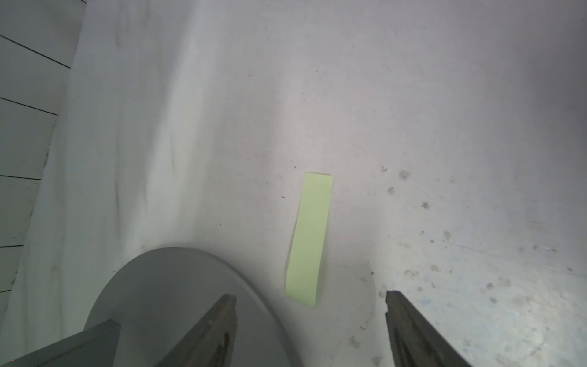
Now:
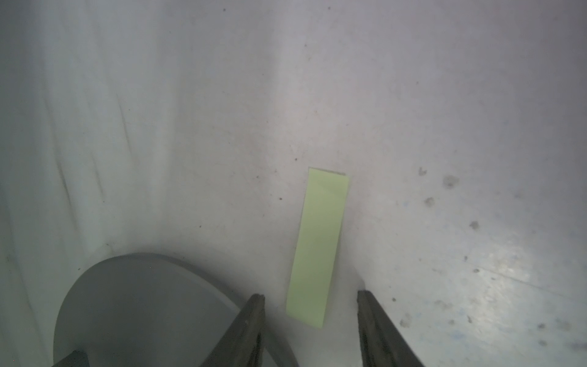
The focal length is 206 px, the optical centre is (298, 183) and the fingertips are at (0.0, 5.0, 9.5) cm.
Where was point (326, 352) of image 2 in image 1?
[320, 330]
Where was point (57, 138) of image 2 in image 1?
[119, 164]
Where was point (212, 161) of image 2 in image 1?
[234, 173]
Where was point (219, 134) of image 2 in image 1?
[240, 153]
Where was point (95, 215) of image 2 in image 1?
[136, 222]
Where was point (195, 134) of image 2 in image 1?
[223, 154]
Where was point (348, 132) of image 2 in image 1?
[331, 145]
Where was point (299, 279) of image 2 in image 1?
[295, 263]
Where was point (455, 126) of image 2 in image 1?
[402, 137]
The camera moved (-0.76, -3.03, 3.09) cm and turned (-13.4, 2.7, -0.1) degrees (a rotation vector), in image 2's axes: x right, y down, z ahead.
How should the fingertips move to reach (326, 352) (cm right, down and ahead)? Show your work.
Same point in image 1: (320, 330)
Lens distortion: small
Corrected for the turn = (320, 330) rotated by (13.4, -2.7, 0.1) degrees = (308, 266)
Disparity in y = 266 - 352 = -86 px
Pixels from centre = 266 - 183 = 83 px
Depth = (focal length * move down - pixels from centre * move ahead) / disparity = (206 * (-3.03) - 83 * 3.09) / (-86) = (-624.18 - 256.47) / (-86) = -880.65 / (-86) = 10.2 cm
Right of the camera: about 1.4 cm
Down from the camera: about 7.9 cm
Offset = (right, down, depth) - fingertips = (1.4, 7.9, 10.2) - (0.0, 5.0, 9.5) = (1.4, 2.9, 0.7) cm
If I closed now, would that point be between the fingertips? no
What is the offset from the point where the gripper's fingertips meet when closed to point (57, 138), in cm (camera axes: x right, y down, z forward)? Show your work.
Same point in image 1: (119, 164)
Lens distortion: small
Corrected for the turn = (119, 164) rotated by (13.4, -2.7, 0.1) degrees = (91, 111)
Disparity in x = 91 - 57 = 34 px
Pixels from centre = 91 - 298 = -207 px
Depth = (focal length * move right - pixels from centre * move ahead) / disparity = (206 * (-0.76) - (-207) * 3.09) / 34 = (-156.56 - (-639.63)) / 34 = 483.07 / 34 = 14.2 cm
Right of the camera: about -16.7 cm
Down from the camera: about -2.9 cm
Offset = (right, down, depth) - fingertips = (-16.7, -2.9, 14.2) - (0.0, 5.0, 9.5) = (-16.7, -7.9, 4.7) cm
If I closed now, would that point be between the fingertips? no
